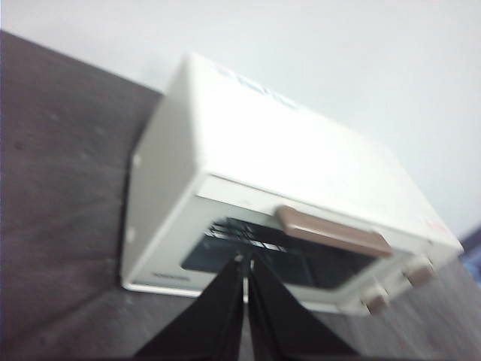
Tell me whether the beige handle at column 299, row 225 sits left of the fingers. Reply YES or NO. NO.
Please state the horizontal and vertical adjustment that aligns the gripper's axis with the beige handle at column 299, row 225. Right 4.2 cm, down 6.0 cm.
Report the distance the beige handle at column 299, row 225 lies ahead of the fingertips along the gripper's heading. 14.2 cm.
